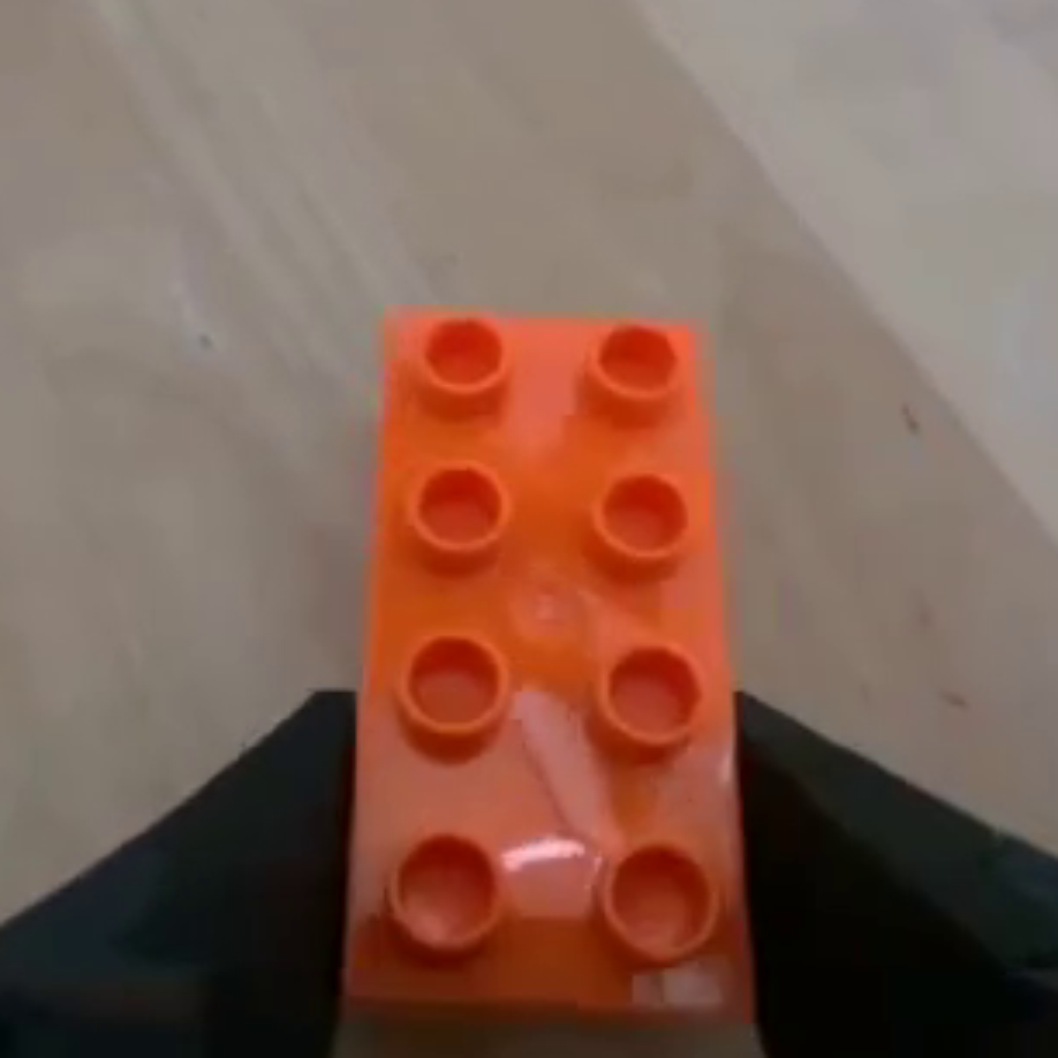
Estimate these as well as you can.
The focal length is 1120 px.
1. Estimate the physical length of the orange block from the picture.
6.2 cm
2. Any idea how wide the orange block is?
3.1 cm
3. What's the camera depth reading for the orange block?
9.4 cm
